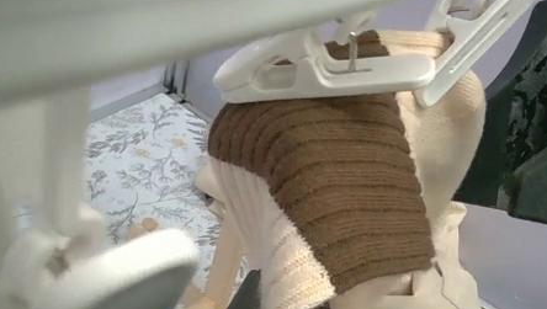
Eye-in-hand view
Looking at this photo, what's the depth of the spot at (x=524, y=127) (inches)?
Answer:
9.1 inches
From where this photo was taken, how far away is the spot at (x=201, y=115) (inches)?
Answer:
32.3 inches
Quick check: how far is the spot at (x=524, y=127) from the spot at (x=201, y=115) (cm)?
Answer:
63.0 centimetres
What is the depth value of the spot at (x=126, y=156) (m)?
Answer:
0.699 metres
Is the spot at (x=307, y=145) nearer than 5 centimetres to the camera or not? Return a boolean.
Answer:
False
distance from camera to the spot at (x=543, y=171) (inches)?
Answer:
5.5 inches
